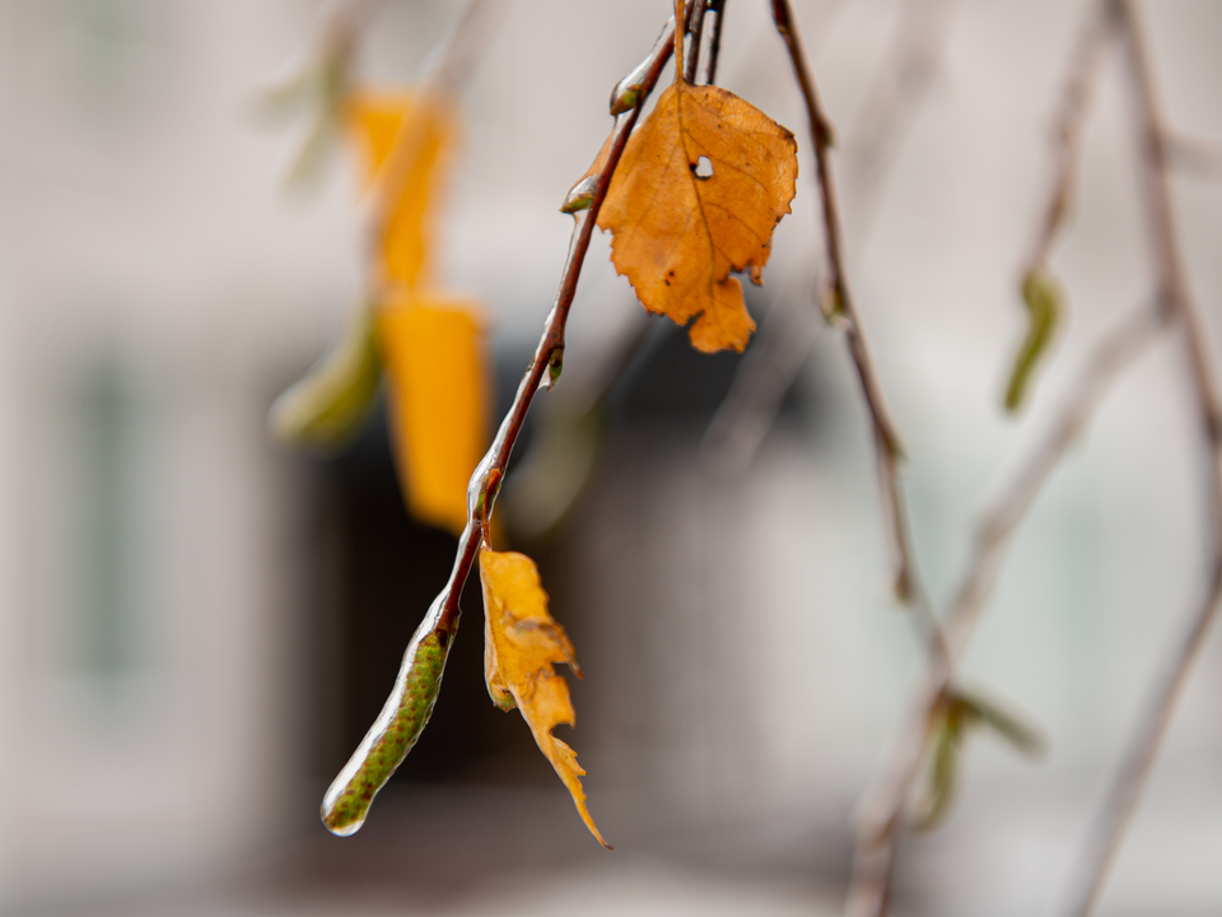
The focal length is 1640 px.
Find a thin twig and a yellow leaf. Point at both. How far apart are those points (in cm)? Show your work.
Thin twig: pixel (542, 355), depth ≈ 18.4 cm
Yellow leaf: pixel (528, 662), depth ≈ 19.3 cm
Difference across the image ≈ 3.6 cm
Depth difference = 19.3 − 18.4 = 0.9 cm
Distance = √(difference across the image² + depth difference²) = √(3.6² + 0.9²) = 3.7 cm
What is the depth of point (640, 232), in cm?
20.3
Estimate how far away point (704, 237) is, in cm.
20.4
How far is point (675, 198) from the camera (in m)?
0.203
